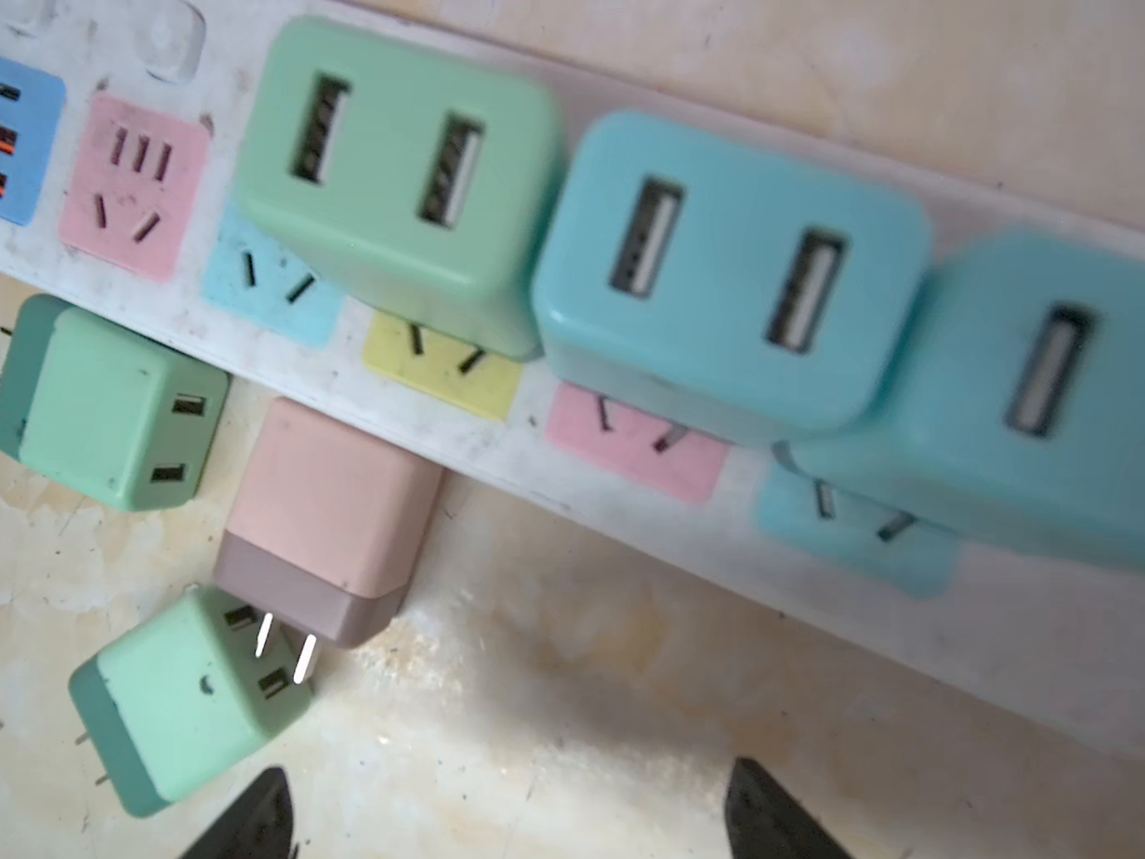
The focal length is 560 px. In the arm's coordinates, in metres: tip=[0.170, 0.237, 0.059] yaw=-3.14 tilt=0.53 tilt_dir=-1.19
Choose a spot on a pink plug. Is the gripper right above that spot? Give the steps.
Pink plug: at (331, 518)
Where the gripper would land: (538, 698)
Offset right in the picture ≈ -0.042 m
Offset up in the picture ≈ 0.044 m
Picture right, in the arm's axes = (cos(yaw), sin(yaw)) = (cos(-3.14), sin(-3.14)) = (-1.000, -0.002)
Picture up, in the arm's axes = (-sin(yaw), cos(yaw)) = (0.002, -1.000)
Move = offset right · picture right + offset up · picture up = -0.042 · (-1.000, -0.002) + 0.044 · (0.002, -1.000) = (0.042, -0.044) m
Goal = tip + move = (0.170, 0.237) + (0.042, -0.044) = (0.212, 0.193) m
Distance to move = √(0.042² + (-0.044)²) = 0.061 m
Lined up (within 0.02 m)? 0.061 ≥ 0.02, so no
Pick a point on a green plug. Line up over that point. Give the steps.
Green plug: at (399, 173)
Where the gripper would land: (538, 698)
Offset right in the picture ≈ -0.006 m
Offset up in the picture ≈ 0.086 m
Picture right, in the arm's axes = (cos(yaw), sin(yaw)) = (cos(-3.14), sin(-3.14)) = (-1.000, -0.002)
Picture up, in the arm's axes = (-sin(yaw), cos(yaw)) = (0.002, -1.000)
Move = offset right · picture right + offset up · picture up = -0.006 · (-1.000, -0.002) + 0.086 · (0.002, -1.000) = (0.006, -0.086) m
Goal = tip + move = (0.170, 0.237) + (0.006, -0.086) = (0.176, 0.151) m
Distance to move = √(0.006² + (-0.086)²) = 0.086 m
Lined up to begin with (within 0.02 m)? 0.086 ≥ 0.02, so no
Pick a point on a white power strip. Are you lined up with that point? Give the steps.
White power strip: at (989, 654)
Where the gripper would land: (538, 698)
Offset right in the picture ≈ 0.084 m
Offset up in the picture ≈ 0.023 m
Picture right, in the arm's axes = (cos(yaw), sin(yaw)) = (cos(-3.14), sin(-3.14)) = (-1.000, -0.002)
Picture up, in the arm's axes = (-sin(yaw), cos(yaw)) = (0.002, -1.000)
Move = offset right · picture right + offset up · picture up = 0.084 · (-1.000, -0.002) + 0.023 · (0.002, -1.000) = (-0.084, -0.023) m
Goal = tip + move = (0.170, 0.237) + (-0.084, -0.023) = (0.086, 0.214) m
Distance to move = √((-0.084)² + (-0.023)²) = 0.087 m
Lined up (within 0.02 m)? 0.087 ≥ 0.02, so no
